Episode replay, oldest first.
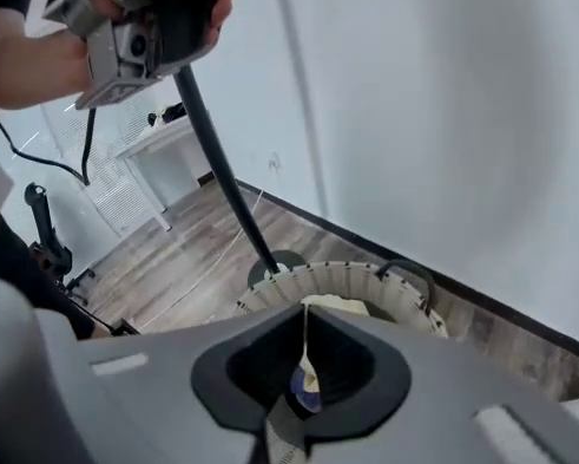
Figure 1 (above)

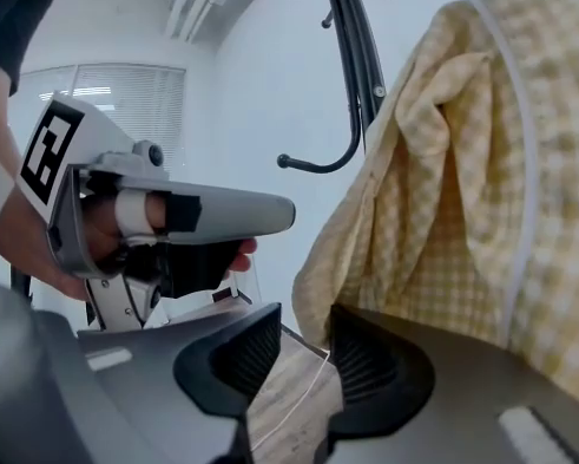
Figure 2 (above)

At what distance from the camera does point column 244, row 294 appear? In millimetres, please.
1733 mm
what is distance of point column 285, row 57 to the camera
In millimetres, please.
681 mm
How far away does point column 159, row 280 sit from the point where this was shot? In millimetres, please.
121 mm
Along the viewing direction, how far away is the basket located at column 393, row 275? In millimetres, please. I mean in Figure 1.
296 mm
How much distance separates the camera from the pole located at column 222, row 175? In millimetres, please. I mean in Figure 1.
493 mm
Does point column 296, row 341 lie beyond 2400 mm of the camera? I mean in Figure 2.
no
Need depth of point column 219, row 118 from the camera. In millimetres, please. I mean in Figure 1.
1099 mm
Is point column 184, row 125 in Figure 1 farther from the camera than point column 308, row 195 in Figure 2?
yes
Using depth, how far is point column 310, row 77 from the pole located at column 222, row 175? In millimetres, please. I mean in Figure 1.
429 mm
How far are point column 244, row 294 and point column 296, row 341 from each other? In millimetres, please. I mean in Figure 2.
769 mm
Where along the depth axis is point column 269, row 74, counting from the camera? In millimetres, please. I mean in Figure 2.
802 mm
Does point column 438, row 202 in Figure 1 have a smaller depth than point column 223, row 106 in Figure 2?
yes
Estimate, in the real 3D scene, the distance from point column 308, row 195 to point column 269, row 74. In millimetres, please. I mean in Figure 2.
756 mm
